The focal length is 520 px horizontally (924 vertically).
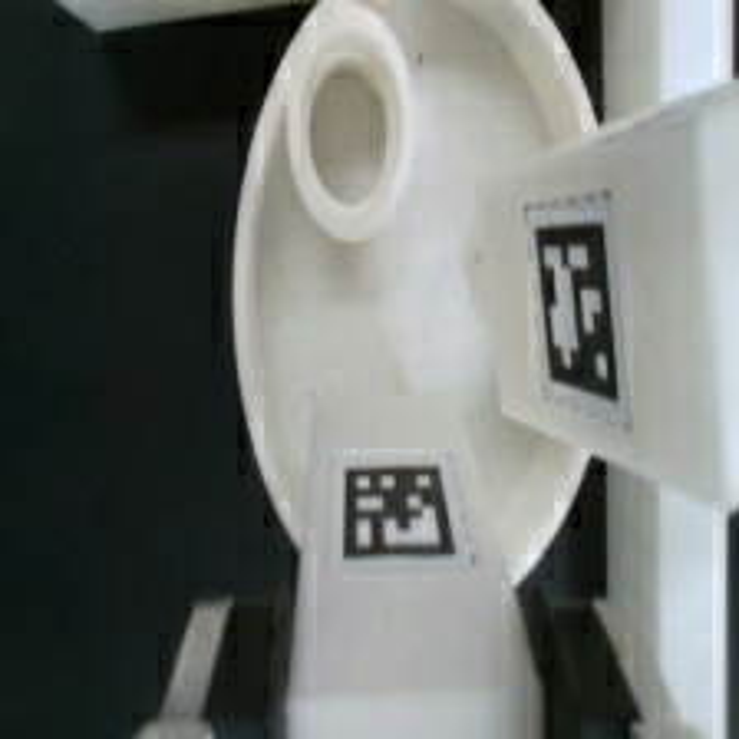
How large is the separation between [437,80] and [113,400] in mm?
112

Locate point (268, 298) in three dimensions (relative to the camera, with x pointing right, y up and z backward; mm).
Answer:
(-31, 11, -152)

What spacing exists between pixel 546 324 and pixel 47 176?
0.466 feet

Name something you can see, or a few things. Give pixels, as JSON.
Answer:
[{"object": "held leg", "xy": [404, 513]}]

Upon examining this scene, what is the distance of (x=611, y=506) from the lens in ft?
0.57

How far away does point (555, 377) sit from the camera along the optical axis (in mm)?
116

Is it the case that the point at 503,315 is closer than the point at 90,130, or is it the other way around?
the point at 503,315

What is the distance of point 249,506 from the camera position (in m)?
0.17

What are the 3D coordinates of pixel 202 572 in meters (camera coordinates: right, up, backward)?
(-0.055, -0.038, -0.168)

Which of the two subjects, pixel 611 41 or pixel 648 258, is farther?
pixel 611 41

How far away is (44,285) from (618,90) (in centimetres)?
17.2

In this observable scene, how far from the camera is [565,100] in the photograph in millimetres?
146

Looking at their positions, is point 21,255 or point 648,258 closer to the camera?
point 648,258

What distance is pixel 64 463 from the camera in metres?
0.16

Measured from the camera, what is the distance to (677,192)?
0.08 metres

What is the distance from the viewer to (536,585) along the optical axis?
0.586ft

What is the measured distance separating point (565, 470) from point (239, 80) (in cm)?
11.3

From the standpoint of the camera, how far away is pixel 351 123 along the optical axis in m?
0.15
